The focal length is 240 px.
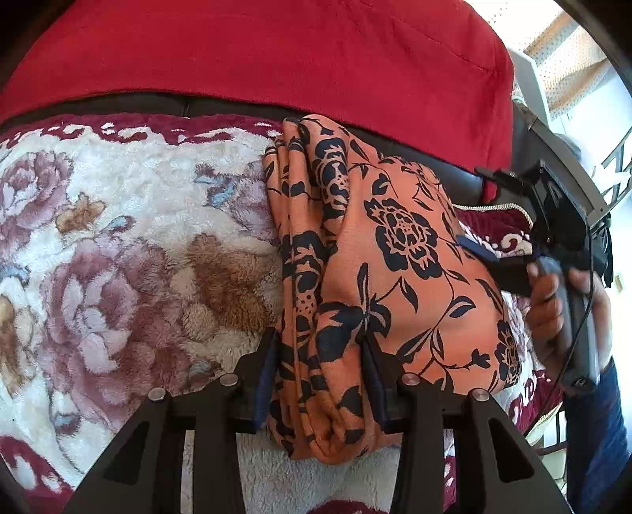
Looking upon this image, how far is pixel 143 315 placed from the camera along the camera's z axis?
0.146 m

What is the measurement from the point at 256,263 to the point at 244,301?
3.2 centimetres

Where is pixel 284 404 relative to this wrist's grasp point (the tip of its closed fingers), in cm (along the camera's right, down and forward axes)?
(-1.6, 3.9, -1.1)

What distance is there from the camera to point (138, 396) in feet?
0.386

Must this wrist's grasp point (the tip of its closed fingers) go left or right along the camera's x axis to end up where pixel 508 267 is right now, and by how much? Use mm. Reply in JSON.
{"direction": "right", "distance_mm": 168}

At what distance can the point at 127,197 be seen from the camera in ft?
0.604

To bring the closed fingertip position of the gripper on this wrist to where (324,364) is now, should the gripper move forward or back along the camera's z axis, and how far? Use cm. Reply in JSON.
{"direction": "back", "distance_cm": 2.7}

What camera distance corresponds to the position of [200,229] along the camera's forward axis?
18.9 centimetres

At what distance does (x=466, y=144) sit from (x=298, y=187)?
0.498 m

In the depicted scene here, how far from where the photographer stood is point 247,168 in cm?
22.9

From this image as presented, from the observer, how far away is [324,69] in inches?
10.95

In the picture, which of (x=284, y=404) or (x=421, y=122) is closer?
(x=284, y=404)

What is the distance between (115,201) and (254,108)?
24.0cm

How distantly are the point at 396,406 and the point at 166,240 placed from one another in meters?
0.200

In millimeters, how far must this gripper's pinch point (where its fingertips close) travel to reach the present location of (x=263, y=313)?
50

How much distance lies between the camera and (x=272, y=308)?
6.61 inches

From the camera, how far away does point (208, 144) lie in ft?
0.790

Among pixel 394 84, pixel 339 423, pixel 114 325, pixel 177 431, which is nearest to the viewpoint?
pixel 177 431

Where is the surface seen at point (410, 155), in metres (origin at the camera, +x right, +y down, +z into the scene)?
(0.179, -0.217, 0.399)

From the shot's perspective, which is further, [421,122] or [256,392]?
[421,122]

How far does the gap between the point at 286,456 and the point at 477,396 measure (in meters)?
0.125

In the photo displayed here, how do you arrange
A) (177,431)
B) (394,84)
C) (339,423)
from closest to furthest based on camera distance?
(177,431) → (339,423) → (394,84)

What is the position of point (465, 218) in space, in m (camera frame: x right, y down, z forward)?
(0.369, -0.126, 0.509)

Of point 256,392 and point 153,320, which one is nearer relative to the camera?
point 256,392

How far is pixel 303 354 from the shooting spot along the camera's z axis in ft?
0.386

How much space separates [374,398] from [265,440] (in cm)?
9.2

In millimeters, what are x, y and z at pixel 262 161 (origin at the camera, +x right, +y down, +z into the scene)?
(-56, -115, 237)
